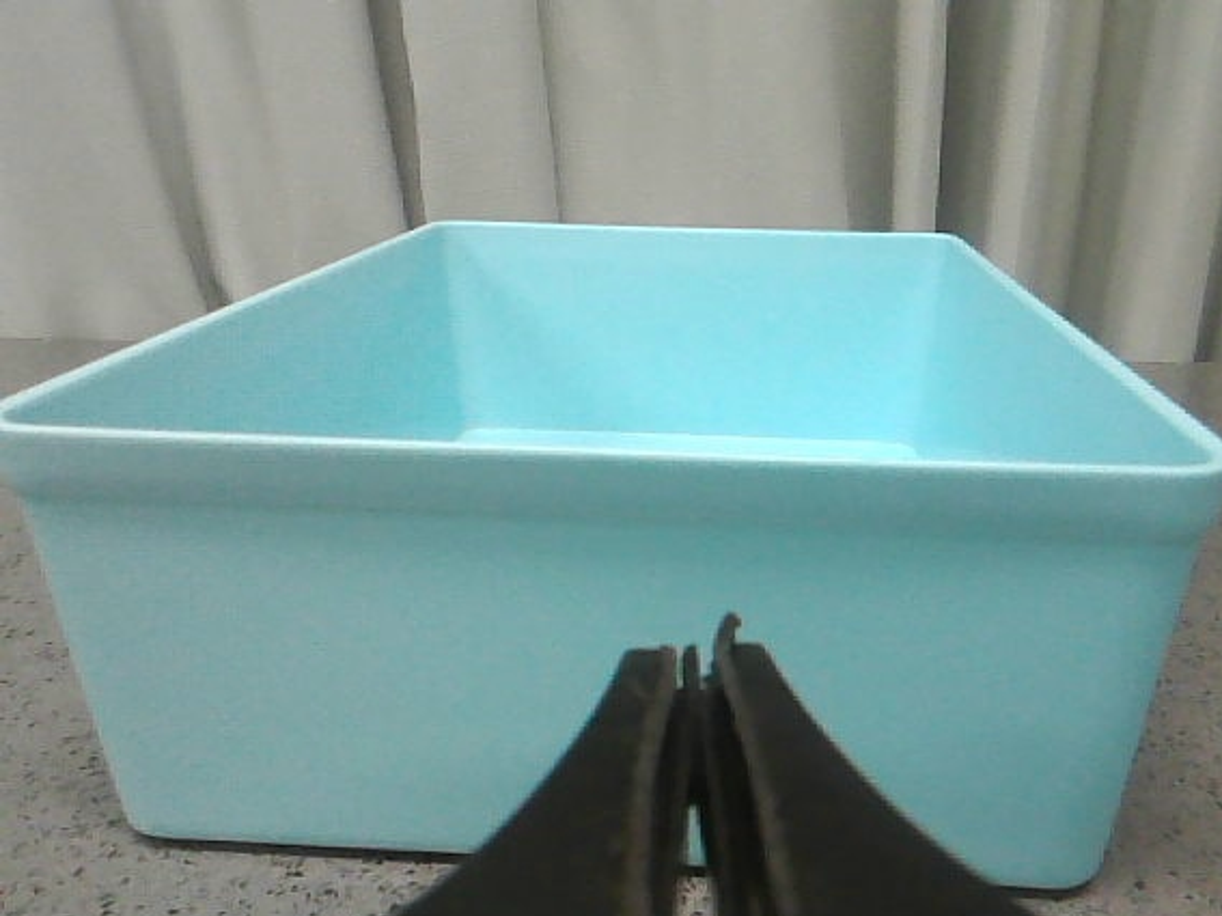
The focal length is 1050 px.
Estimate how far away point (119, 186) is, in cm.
65.7
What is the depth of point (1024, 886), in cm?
23.0
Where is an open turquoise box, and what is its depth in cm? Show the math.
Location: (628, 626)
Endpoints: (23, 506), (1191, 574)
Span in the image = sqrt((1191 - 23)^2 + (574 - 506)^2) = 1170 px
Real span: about 22.1 cm
Distance = focal length * real span / span in the image = 1050 * 22.1 / 1170 = 19.8 cm
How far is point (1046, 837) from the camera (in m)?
0.223
